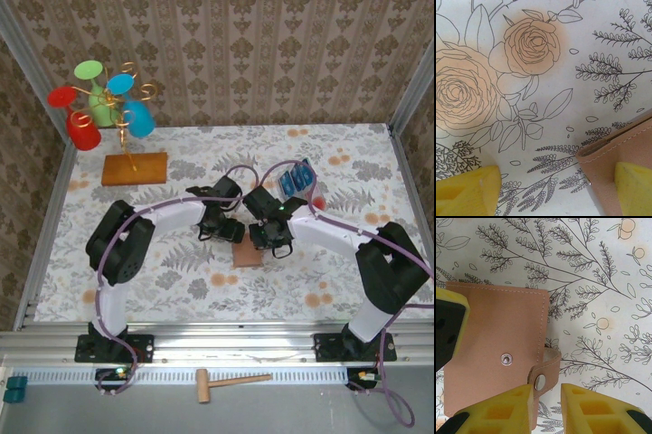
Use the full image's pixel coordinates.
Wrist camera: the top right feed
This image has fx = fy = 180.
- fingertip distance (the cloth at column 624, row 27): 8.3 centimeters
